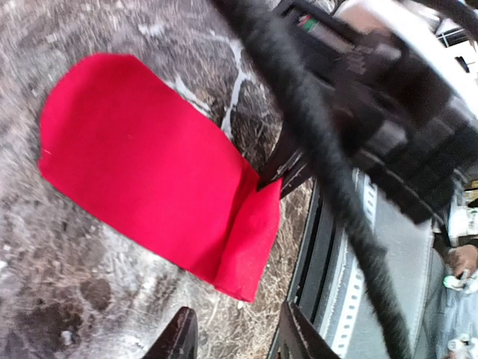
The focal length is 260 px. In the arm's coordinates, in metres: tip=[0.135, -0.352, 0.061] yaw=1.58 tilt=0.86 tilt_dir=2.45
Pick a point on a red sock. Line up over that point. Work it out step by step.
Red sock: at (130, 151)
Where the gripper would land: (182, 290)
Error right in the picture ≈ -0.031 m
Error up in the picture ≈ 0.072 m
Picture right, in the arm's axes = (cos(yaw), sin(yaw)) = (cos(1.58), sin(1.58)) = (-0.009, 1.000)
Picture up, in the arm's axes = (-sin(yaw), cos(yaw)) = (-1.000, -0.009)
Move = error right × picture right + error up × picture up = -0.031 × (-0.009, 1.000) + 0.072 × (-1.000, -0.009) = (-0.072, -0.032) m
Goal = tip + move = (0.135, -0.352) + (-0.072, -0.032) = (0.063, -0.384) m
Distance to move = √((-0.072)² + (-0.032)²) = 0.079 m
Lined up already (within 0.02 m)? 0.079 ≥ 0.02, so no
